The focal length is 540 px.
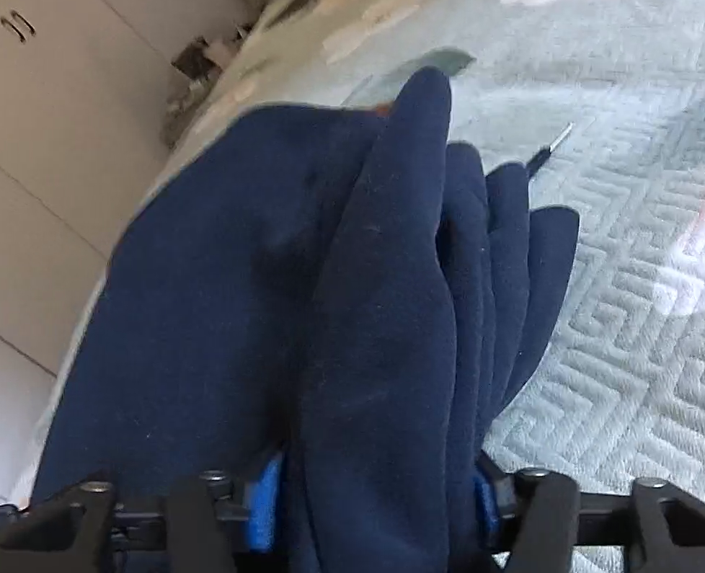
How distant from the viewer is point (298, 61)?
2.515ft

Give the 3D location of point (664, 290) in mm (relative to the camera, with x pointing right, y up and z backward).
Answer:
(123, 0, -186)

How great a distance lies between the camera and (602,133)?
26.4cm

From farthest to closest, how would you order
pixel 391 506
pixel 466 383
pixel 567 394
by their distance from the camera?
pixel 567 394, pixel 466 383, pixel 391 506

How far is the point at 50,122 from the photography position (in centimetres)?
144.6

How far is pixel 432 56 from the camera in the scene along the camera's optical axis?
0.47m

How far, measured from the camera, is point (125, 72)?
5.892 feet

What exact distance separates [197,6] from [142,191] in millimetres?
764

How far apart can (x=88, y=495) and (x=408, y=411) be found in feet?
0.22

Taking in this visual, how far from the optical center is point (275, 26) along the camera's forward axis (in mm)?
1148

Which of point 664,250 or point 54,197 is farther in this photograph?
point 54,197

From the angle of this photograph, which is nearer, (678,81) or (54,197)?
(678,81)

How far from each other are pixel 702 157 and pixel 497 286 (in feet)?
0.48

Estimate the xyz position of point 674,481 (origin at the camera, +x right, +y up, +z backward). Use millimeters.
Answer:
(103, -61, -141)

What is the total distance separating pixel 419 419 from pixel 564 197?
18.1 cm

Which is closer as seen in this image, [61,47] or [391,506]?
[391,506]

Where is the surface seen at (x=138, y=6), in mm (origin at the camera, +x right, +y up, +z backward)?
(-853, 1125, -1807)

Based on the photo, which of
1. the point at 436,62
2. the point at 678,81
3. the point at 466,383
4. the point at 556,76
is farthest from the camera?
the point at 436,62

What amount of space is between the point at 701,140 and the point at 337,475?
0.23 meters

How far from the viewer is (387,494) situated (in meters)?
0.11

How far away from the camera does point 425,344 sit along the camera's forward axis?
12.0 cm

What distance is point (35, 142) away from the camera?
138.3 centimetres

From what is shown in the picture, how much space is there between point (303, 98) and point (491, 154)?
375 millimetres
